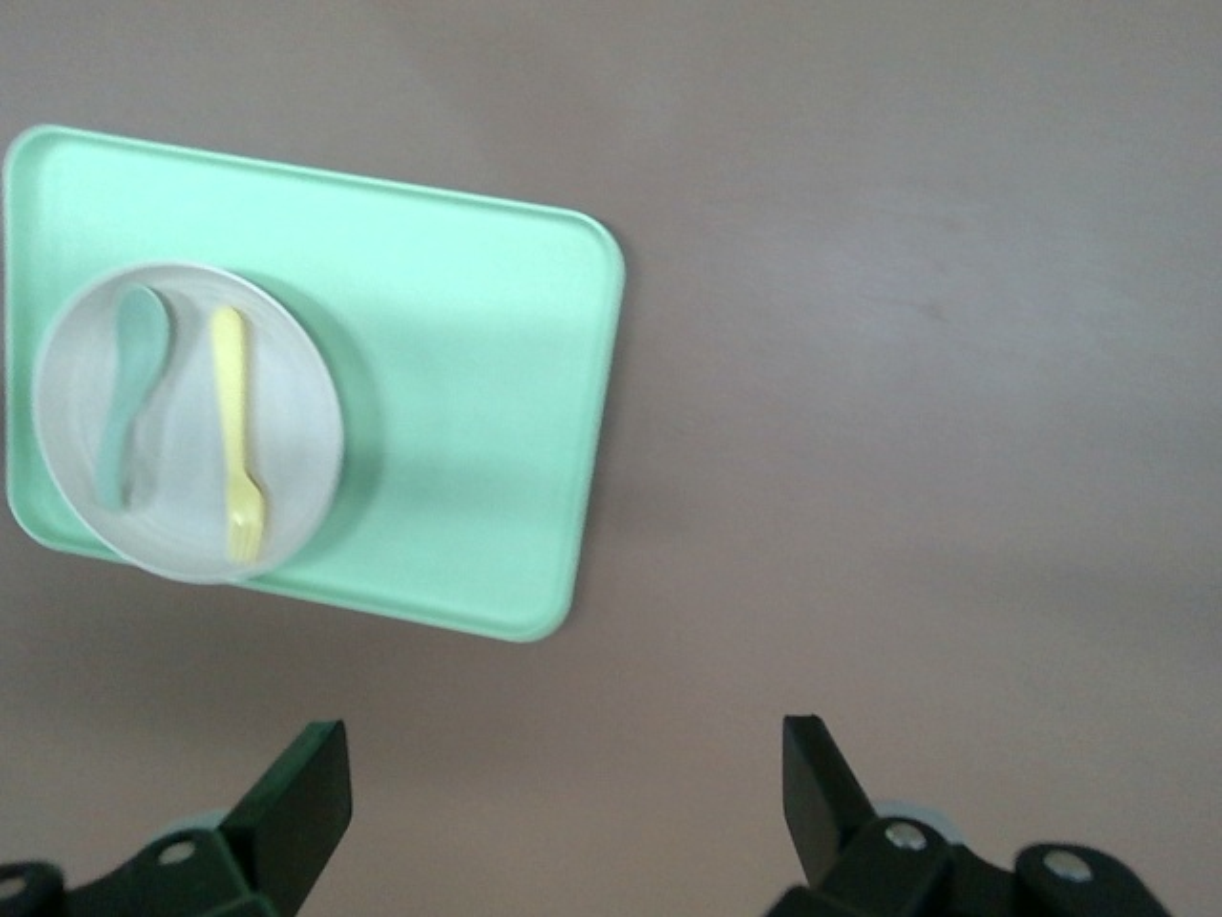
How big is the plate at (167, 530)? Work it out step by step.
True size: about 19.8 cm
Edge pixels: (189, 264), (189, 581)
Size in pixels = 581 - 264 = 317 px
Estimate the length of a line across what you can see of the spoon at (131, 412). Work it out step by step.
True size: about 14.1 cm
Edge pixels: (118, 509), (148, 288)
Size in pixels = sqrt((148 - 118)^2 + (509 - 288)^2) = 223 px
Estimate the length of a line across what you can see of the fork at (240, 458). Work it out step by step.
True size: about 16.4 cm
Edge pixels: (229, 306), (249, 565)
Size in pixels = sqrt((249 - 229)^2 + (565 - 306)^2) = 260 px
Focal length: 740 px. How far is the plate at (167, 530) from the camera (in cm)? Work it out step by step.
Depth = focal length * true size / size in pixels = 740 * 19.8 / 317 = 46.2 cm
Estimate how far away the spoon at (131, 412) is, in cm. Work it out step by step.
Depth = focal length * true size / size in pixels = 740 * 14.1 / 223 = 46.8 cm
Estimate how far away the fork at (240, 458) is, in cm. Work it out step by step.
Depth = focal length * true size / size in pixels = 740 * 16.4 / 260 = 46.7 cm
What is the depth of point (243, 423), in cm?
46.1
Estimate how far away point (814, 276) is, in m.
0.42
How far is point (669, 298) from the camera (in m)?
0.43
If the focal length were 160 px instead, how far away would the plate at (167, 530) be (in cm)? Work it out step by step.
Depth = focal length * true size / size in pixels = 160 * 19.8 / 317 = 10.0 cm
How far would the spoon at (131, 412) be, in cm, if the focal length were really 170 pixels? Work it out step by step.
Depth = focal length * true size / size in pixels = 170 * 14.1 / 223 = 10.7 cm
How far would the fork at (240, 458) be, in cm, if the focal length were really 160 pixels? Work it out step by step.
Depth = focal length * true size / size in pixels = 160 * 16.4 / 260 = 10.1 cm
